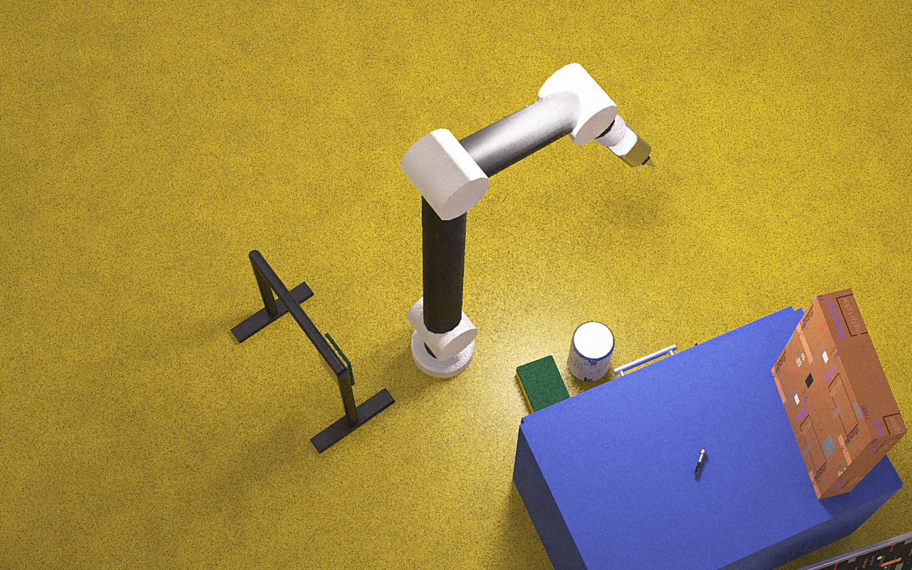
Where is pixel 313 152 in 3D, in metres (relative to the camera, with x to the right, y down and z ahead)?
(-0.271, -0.252, 2.647)

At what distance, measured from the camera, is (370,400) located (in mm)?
2432

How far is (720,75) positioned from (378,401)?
94.1 cm

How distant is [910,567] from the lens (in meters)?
2.22

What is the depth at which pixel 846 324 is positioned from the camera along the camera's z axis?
1.87 metres

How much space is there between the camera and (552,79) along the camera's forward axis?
2.10 metres

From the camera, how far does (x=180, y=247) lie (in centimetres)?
256.6

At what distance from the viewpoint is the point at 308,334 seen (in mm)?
2223

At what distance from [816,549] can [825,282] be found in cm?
49.9

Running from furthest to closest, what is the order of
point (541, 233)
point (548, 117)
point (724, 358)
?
point (541, 233), point (724, 358), point (548, 117)

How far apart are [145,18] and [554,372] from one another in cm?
110.2

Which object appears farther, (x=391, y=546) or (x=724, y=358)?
(x=391, y=546)

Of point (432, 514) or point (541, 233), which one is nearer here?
point (432, 514)

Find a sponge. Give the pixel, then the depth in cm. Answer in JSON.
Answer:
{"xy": [541, 383], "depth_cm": 242.3}

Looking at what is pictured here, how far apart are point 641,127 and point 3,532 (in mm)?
1373

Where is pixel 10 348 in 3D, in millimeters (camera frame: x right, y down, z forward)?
(-798, 114, 2485)

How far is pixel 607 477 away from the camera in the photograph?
2.08 m

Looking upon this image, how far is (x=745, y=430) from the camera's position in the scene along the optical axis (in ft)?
6.93

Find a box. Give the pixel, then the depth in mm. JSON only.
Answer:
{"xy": [836, 395], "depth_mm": 1889}
